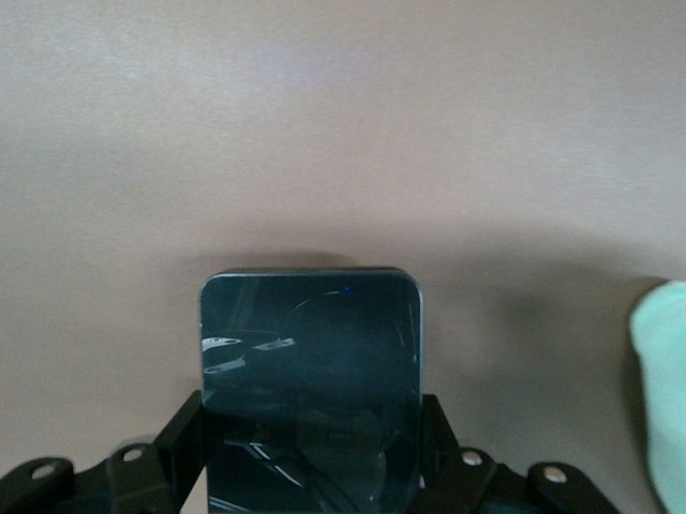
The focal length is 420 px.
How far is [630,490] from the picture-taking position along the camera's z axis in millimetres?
199

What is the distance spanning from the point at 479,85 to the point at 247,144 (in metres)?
0.093

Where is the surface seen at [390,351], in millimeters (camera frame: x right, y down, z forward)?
(15, 31, 137)

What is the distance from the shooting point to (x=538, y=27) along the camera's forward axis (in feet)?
0.518

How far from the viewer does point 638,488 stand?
0.199 metres

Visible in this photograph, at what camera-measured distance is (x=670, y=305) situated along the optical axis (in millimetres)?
175

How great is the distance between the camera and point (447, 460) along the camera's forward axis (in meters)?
0.112

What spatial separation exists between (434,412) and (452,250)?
2.68 inches

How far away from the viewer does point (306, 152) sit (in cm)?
16.2

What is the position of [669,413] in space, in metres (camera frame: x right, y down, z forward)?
(0.140, 0.067, 0.178)

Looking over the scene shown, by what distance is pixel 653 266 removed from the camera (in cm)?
17.9

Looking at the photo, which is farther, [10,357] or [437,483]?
[10,357]

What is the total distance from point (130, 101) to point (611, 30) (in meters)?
0.186

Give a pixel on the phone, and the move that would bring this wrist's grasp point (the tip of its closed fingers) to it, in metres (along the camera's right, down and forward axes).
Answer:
[312,375], offset (0.000, -0.021, -0.026)

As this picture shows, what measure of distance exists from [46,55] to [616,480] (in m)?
0.304

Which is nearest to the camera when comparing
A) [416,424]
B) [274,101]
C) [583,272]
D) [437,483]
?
[437,483]

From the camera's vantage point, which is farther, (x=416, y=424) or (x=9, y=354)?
(x=9, y=354)

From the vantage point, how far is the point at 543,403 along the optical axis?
0.189m
